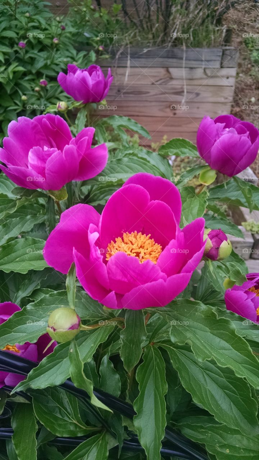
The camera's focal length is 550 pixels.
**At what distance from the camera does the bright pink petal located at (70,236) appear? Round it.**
approx. 48 cm

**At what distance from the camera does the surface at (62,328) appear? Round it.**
approx. 43 cm

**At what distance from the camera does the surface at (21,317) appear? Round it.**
approx. 52 cm

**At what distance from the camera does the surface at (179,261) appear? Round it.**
approx. 47 cm

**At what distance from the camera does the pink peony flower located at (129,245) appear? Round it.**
approx. 51 cm

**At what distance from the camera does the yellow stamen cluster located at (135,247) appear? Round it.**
approx. 51 cm

